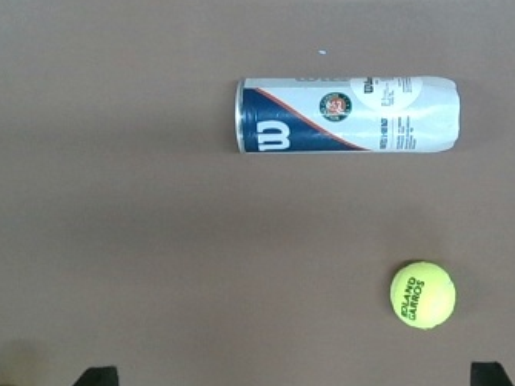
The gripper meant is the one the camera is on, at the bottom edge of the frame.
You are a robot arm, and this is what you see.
am I lined up on the can to within 0.98 inches
(1) No (2) Yes
Answer: (1) No
What's the z-distance of the can from the camera?
(1) 14 inches (2) 22 inches
Answer: (2) 22 inches
